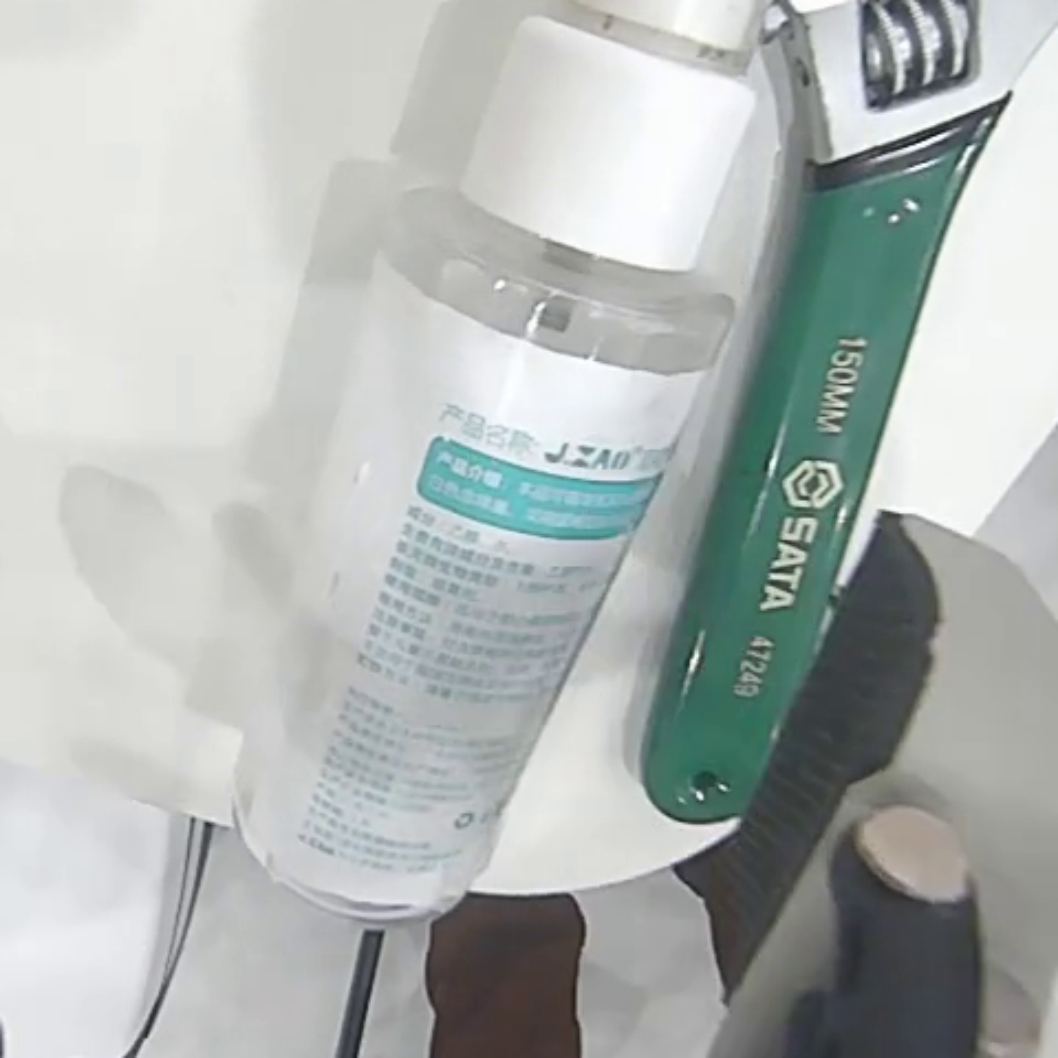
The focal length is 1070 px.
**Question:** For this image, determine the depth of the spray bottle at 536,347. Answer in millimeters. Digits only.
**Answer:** 105

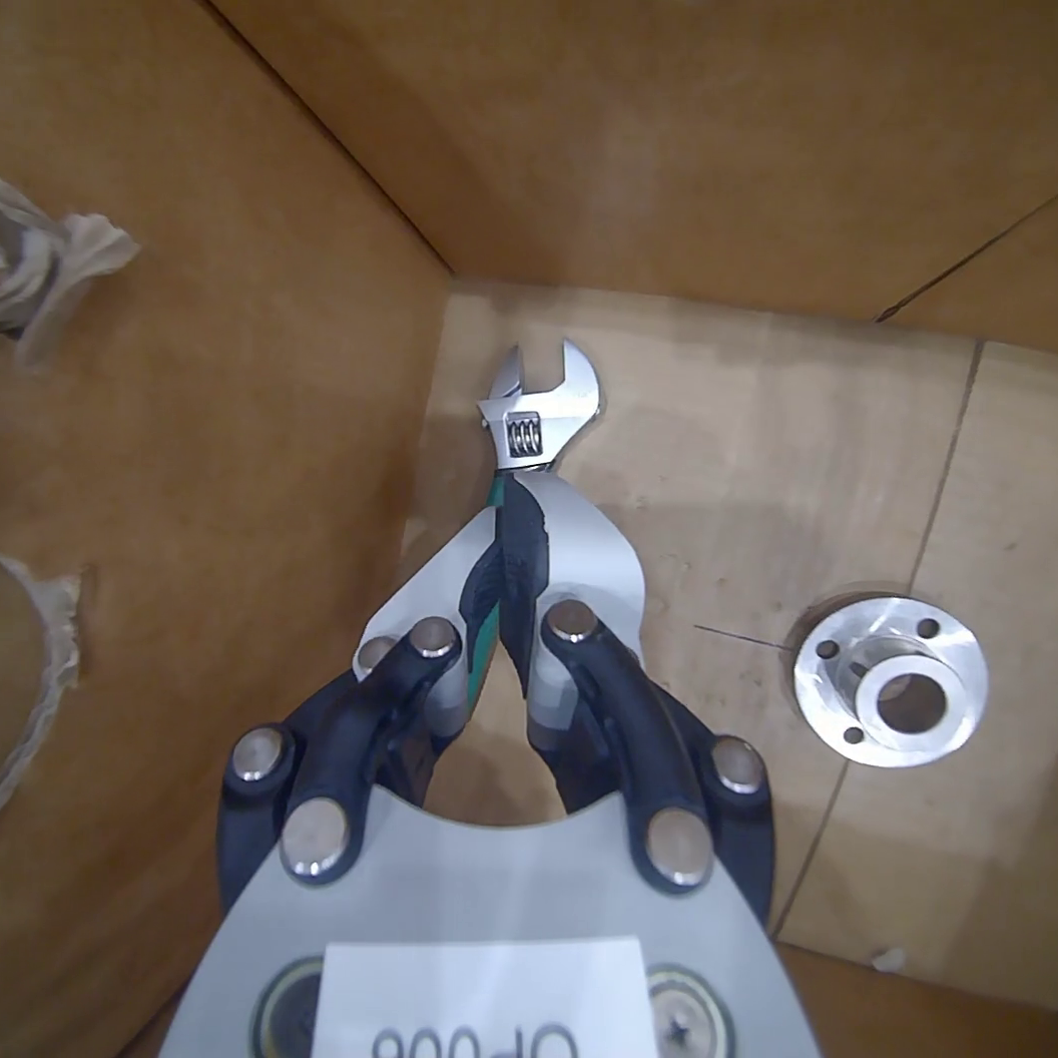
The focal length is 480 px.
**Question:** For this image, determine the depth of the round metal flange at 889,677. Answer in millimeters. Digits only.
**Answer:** 129

